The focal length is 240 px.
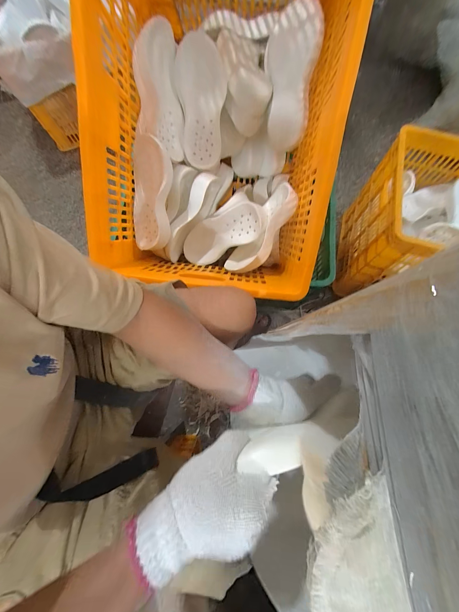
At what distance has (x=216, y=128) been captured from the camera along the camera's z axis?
600 mm

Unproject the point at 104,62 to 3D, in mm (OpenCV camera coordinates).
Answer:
(-241, -470, 454)

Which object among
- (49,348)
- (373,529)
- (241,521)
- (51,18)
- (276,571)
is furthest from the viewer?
(51,18)

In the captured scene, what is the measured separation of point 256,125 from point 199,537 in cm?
81.7

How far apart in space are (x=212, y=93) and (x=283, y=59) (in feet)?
0.772

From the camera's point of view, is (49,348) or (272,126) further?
(272,126)

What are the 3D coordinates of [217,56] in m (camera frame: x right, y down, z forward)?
(-0.025, -0.537, 0.507)

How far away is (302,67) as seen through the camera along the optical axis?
2.063 ft

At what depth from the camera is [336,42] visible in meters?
0.506

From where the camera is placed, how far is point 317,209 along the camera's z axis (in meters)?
0.479

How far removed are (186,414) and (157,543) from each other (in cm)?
78.7

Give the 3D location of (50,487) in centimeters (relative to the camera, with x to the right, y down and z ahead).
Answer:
(-23.7, 24.0, 31.2)

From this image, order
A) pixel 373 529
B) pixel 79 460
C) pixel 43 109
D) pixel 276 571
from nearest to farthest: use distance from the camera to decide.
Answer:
1. pixel 373 529
2. pixel 79 460
3. pixel 276 571
4. pixel 43 109

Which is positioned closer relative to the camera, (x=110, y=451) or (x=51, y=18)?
(x=110, y=451)

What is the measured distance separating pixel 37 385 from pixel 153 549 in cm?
19.4

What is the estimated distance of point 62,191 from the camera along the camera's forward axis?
49.99 inches

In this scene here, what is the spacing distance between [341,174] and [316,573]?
165.2 centimetres

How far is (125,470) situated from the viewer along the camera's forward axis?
1.324 feet

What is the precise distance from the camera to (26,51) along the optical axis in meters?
0.842

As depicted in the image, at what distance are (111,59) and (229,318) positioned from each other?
56.4 cm

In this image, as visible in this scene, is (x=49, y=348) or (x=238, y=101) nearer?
(x=49, y=348)

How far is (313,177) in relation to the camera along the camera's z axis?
20.31 inches

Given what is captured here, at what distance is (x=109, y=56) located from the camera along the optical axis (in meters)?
0.459
